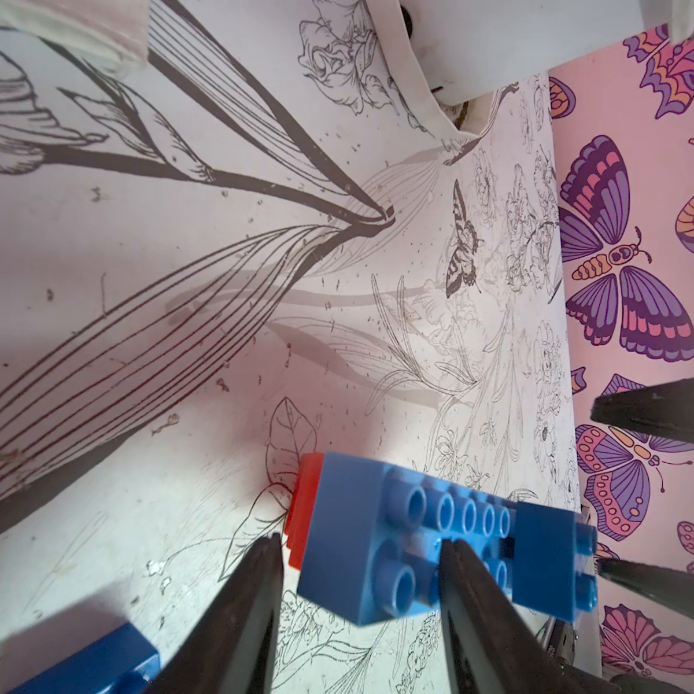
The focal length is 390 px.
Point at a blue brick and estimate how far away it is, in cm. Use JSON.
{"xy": [556, 541], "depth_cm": 13.3}
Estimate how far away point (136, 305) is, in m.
0.121
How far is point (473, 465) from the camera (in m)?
0.314
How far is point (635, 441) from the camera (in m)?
0.618
